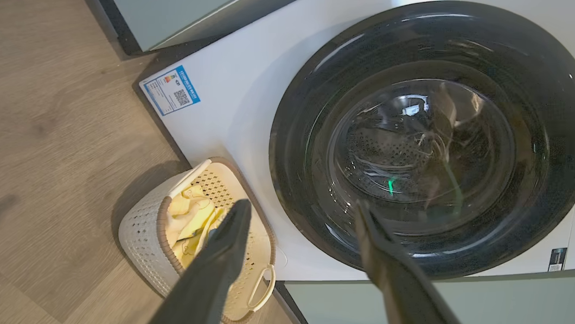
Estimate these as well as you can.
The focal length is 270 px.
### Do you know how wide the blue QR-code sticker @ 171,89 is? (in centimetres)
7.0cm

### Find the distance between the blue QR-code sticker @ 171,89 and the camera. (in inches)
19.9in

